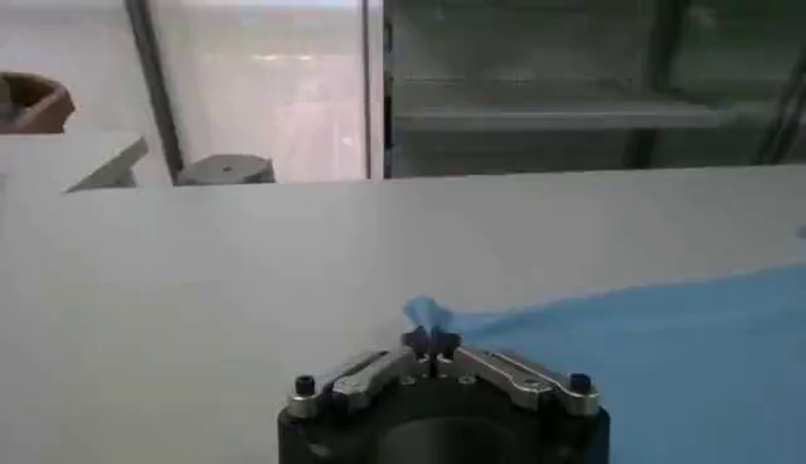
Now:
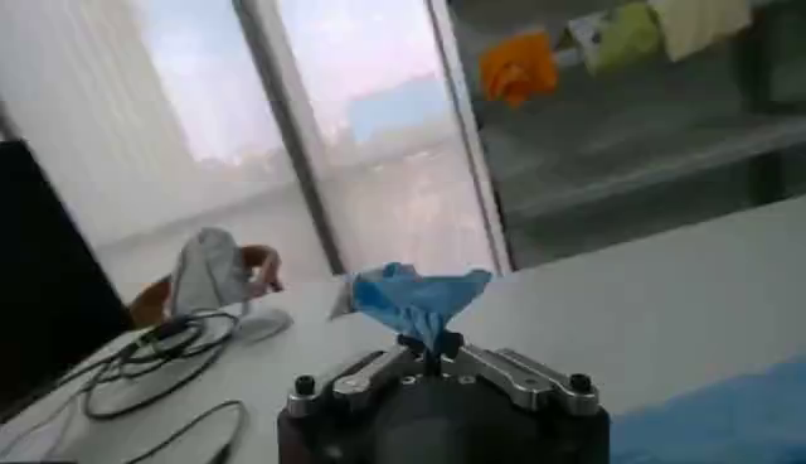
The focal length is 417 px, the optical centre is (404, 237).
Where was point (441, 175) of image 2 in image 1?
[327, 57]
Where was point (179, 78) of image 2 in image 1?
out of view
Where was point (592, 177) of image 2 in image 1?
[497, 103]
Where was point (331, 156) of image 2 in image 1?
out of view
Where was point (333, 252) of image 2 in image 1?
[166, 116]
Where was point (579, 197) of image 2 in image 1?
[479, 120]
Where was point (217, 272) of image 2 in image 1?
out of view
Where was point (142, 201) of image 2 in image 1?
out of view
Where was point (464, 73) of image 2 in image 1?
out of view
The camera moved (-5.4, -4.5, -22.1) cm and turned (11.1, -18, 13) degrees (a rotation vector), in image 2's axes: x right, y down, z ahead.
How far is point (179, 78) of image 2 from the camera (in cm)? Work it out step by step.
Same point in image 1: out of view, so can't triangulate
Estimated depth ≈ 170.6 cm
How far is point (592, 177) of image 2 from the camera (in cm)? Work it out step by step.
Same point in image 1: (497, 103)
Lens distortion: small
Corrected for the turn = (497, 103) rotated by (-11.1, 18, -13) degrees = (613, 144)
Parallax in y = 144 − 177 = -33 px
Pixels from centre = 144 − 237 = -93 px
Depth = (focal length × move down − pixels from centre × move ahead) ÷ parallax = (417 × (-4.5) − (-93) × (-22.1)) ÷ (-33) = (-1876.5 − 2055.3) ÷ (-33) = -3931.8 ÷ (-33) = 119.1 cm
